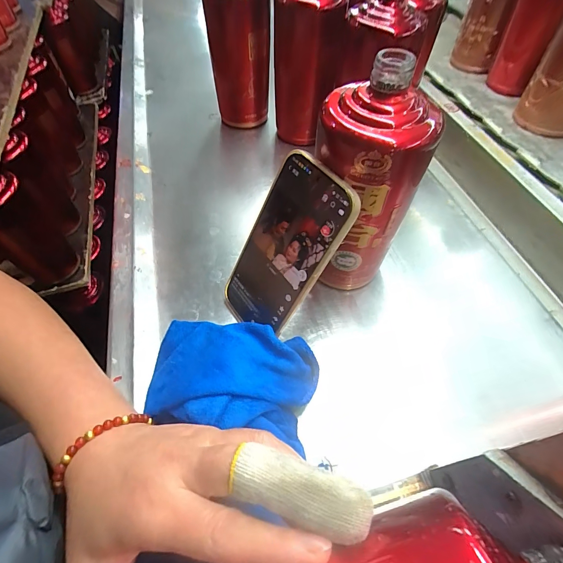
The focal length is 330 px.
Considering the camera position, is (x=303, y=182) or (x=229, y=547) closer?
(x=229, y=547)

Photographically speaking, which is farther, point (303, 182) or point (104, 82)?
point (104, 82)

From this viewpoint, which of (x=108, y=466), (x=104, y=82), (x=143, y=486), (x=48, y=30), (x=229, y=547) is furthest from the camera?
(x=104, y=82)

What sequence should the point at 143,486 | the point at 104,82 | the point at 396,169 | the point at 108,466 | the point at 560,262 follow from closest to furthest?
the point at 143,486 → the point at 108,466 → the point at 396,169 → the point at 560,262 → the point at 104,82

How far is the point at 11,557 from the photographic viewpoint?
15.7cm

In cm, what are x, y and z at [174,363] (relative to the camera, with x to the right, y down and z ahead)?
(-8.8, 6.8, 27.4)

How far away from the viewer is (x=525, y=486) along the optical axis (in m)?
0.154

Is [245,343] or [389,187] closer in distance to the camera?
[389,187]

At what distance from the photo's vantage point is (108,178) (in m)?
0.771

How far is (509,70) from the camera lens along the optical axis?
0.470m

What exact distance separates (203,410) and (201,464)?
0.245 ft

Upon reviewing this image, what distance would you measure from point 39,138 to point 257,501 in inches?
25.72

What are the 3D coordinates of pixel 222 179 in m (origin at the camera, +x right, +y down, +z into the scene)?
(-0.080, -0.140, 0.455)

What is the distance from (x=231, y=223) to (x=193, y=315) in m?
0.128

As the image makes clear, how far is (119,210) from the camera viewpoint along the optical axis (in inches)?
15.74

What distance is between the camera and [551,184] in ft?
1.248

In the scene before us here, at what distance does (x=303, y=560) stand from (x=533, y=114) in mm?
533

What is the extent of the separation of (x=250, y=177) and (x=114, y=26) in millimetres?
968

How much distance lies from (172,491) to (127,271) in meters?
0.248

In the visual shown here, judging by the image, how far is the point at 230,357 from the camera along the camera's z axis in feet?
0.853

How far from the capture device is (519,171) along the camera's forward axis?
381 mm

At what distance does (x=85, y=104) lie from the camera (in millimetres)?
809

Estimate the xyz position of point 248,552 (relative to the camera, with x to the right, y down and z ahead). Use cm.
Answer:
(-1.4, 11.2, 13.8)
